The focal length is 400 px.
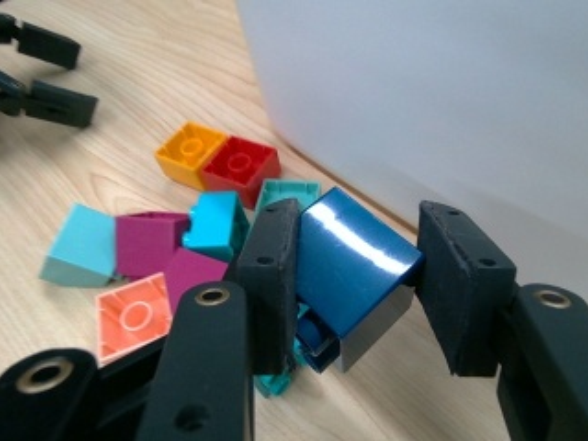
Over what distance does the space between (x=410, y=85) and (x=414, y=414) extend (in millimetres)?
126

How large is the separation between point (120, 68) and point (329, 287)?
32.3 cm

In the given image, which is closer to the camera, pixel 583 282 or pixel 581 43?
pixel 581 43

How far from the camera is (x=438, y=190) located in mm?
159

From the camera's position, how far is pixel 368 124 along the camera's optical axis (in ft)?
0.549

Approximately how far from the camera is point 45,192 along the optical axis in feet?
0.867

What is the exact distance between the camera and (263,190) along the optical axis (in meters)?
0.218

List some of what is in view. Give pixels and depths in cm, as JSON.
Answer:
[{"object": "white bin", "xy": [489, 118], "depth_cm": 11.7}, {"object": "orange block", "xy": [188, 153], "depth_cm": 23.5}, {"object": "salmon block", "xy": [133, 315], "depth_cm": 18.0}, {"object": "bench", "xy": [122, 118], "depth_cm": 30.0}, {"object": "red block", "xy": [243, 168], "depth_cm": 23.1}]

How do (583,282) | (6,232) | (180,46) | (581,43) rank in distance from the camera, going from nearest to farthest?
1. (581,43)
2. (583,282)
3. (6,232)
4. (180,46)

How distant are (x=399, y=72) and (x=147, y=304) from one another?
5.50 inches

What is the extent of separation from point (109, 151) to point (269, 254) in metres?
0.240

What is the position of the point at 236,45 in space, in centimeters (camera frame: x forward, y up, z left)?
(34.0, 14.8, 4.8)

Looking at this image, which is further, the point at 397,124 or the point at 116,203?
the point at 116,203

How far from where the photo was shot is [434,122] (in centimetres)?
13.6

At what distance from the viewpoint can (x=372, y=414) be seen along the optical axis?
0.158 meters

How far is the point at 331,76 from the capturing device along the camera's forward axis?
0.541 ft

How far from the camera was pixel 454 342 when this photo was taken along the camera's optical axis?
78mm

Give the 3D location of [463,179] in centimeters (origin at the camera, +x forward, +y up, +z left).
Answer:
(14.4, 1.5, -6.3)
